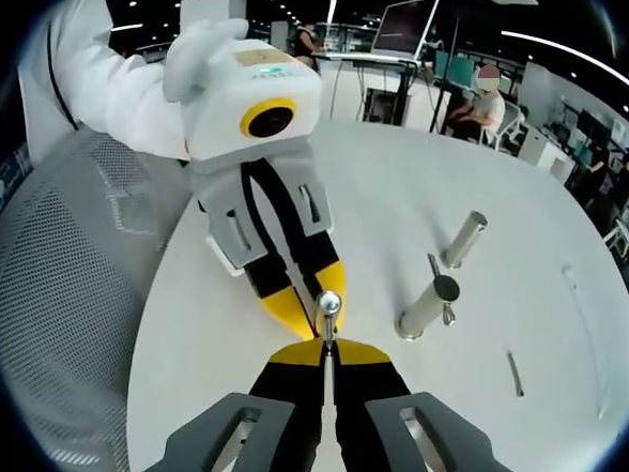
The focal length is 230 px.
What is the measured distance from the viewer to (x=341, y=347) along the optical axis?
10.0 cm

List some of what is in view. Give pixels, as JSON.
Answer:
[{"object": "thin cotter pin", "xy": [328, 339]}]

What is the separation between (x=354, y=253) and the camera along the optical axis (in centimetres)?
21.6

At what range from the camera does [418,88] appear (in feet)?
4.961

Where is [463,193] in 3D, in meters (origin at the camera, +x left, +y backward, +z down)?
(-0.240, -0.306, -0.070)

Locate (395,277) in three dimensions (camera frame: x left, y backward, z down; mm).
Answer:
(-74, -198, 38)

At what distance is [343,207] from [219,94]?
204mm

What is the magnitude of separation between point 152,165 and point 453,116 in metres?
2.471

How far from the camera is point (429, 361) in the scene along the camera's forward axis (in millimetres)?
143

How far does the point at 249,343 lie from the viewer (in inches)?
6.00

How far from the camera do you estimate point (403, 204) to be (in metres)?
0.272

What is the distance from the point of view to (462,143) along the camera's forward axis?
0.476m

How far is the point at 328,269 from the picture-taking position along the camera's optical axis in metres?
0.142

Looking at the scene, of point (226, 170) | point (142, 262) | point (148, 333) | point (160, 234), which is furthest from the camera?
point (160, 234)

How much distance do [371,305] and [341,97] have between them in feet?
6.141

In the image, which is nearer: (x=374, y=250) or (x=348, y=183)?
(x=374, y=250)

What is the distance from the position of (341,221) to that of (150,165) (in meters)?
0.249

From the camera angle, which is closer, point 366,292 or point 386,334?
point 386,334
